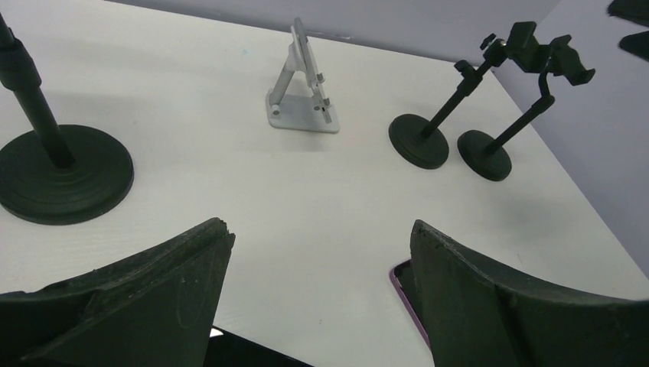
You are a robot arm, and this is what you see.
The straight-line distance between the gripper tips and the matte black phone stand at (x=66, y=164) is 297mm.
